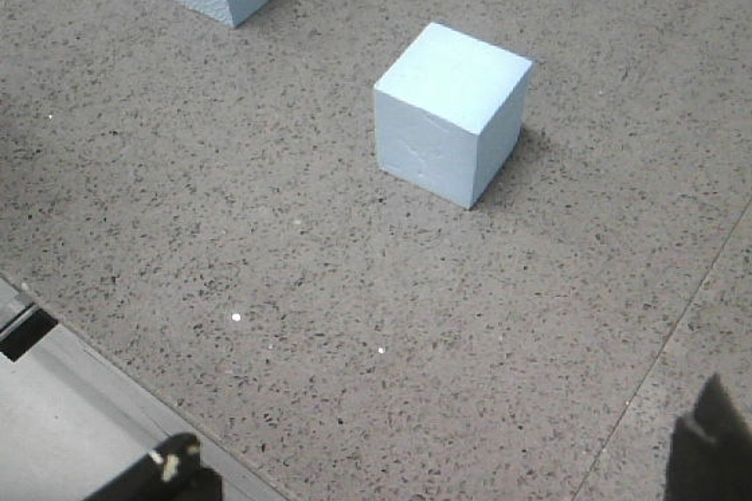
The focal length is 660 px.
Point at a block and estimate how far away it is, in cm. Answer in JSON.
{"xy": [449, 101], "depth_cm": 32.2}
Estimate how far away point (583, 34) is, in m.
0.439
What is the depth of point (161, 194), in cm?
36.4
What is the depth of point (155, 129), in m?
0.387
